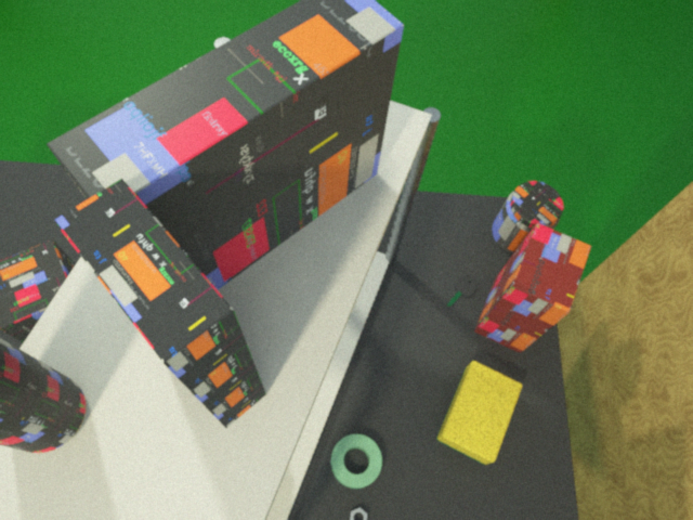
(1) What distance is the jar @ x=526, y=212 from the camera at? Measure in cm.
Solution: approximately 75.1 cm
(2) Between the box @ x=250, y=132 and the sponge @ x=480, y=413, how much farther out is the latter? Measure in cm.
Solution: approximately 37.7 cm
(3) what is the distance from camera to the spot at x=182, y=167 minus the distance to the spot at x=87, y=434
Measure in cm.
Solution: approximately -9.4 cm
